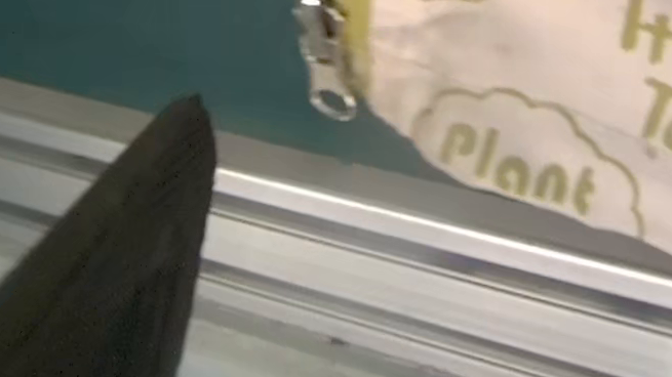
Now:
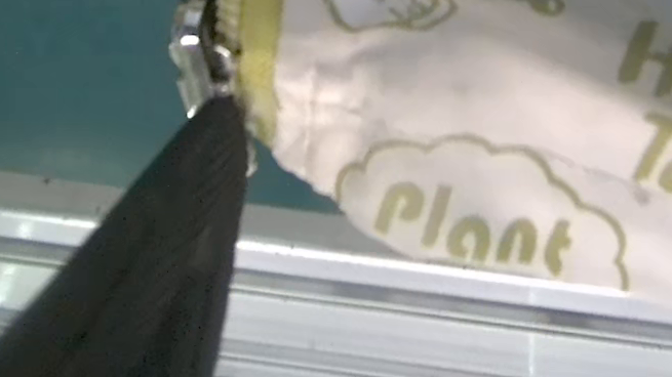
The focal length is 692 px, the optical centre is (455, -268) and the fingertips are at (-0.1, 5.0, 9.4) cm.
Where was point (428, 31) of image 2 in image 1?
[479, 3]
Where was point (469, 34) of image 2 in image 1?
[509, 6]
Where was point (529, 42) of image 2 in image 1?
[553, 13]
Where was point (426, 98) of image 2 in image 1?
[478, 56]
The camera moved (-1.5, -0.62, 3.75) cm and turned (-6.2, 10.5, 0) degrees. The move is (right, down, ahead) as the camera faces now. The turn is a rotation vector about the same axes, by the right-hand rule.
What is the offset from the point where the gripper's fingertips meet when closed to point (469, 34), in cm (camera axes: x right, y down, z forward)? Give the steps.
Same point in image 1: (509, 6)
Lens distortion: small
Corrected for the turn = (509, 6) rotated by (6.2, -10.5, 0) degrees = (382, -77)
Disparity in y = -77 - 34 = -111 px
Pixels from centre = -77 - (-268) = 191 px
Depth = (focal length * move down - pixels from centre * move ahead) / disparity = (692 * (-0.62) - 191 * 3.75) / (-111) = (-429.04 - 716.25) / (-111) = -1145.29 / (-111) = 10.3 cm
Right of the camera ~ 0.2 cm
Down from the camera ~ 4.2 cm
Offset = (right, down, depth) - fingertips = (0.2, 4.2, 10.3) - (-0.1, 5.0, 9.4) = (0.3, -0.8, 0.9) cm
Would closing now pinch that exact spot? maybe
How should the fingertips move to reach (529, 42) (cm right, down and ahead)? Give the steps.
Same point in image 1: (553, 13)
Lens distortion: small
Corrected for the turn = (553, 13) rotated by (6.2, -10.5, 0) degrees = (424, -73)
Disparity in y = -73 - 42 = -115 px
Pixels from centre = -73 - (-268) = 195 px
Depth = (focal length * move down - pixels from centre * move ahead) / disparity = (692 * (-0.62) - 195 * 3.75) / (-115) = (-429.04 - 731.25) / (-115) = -1160.29 / (-115) = 10.1 cm
Right of the camera ~ 1.1 cm
Down from the camera ~ 4.3 cm
Offset = (right, down, depth) - fingertips = (1.1, 4.3, 10.1) - (-0.1, 5.0, 9.4) = (1.2, -0.7, 0.7) cm
Would closing now pinch that exact spot? maybe
